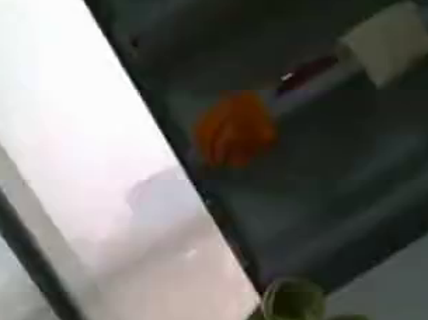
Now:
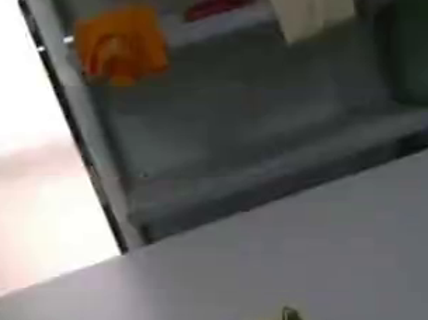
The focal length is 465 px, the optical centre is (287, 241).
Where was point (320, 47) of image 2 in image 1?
[397, 84]
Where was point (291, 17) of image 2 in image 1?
[376, 64]
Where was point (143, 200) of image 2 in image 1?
[273, 262]
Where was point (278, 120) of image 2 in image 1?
[373, 161]
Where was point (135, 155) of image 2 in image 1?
[250, 225]
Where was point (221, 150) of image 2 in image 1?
[325, 202]
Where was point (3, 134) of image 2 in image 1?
[131, 234]
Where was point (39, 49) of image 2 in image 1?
[173, 150]
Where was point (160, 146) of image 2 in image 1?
[270, 212]
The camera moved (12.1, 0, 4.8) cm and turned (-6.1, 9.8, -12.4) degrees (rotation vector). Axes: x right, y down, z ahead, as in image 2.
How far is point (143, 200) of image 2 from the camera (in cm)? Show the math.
Same point in image 1: (273, 262)
Lens distortion: small
Corrected for the turn = (273, 262) rotated by (6.1, -9.8, 12.4) degrees = (194, 200)
Shift in x = 194 - 143 = 51 px
Pixels from centre = 194 - 287 = -93 px
Depth = (focal length · move right - pixels from centre · move ahead) / shift = (465 · 12.1 - (-93) · 4.8) / 51 = (5626.5 - (-446.4)) / 51 = 6072.9 / 51 = 119.1 cm
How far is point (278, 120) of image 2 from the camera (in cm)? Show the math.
Same point in image 1: (373, 161)
Lens distortion: small
Corrected for the turn = (373, 161) rotated by (6.1, -9.8, 12.4) degrees = (315, 123)
Shift in x = 315 - 278 = 37 px
Pixels from centre = 315 - 287 = 28 px
Depth = (focal length · move right - pixels from centre · move ahead) / shift = (465 · 12.1 - 28 · 4.8) / 37 = (5626.5 - 134.4) / 37 = 5492.1 / 37 = 148.4 cm
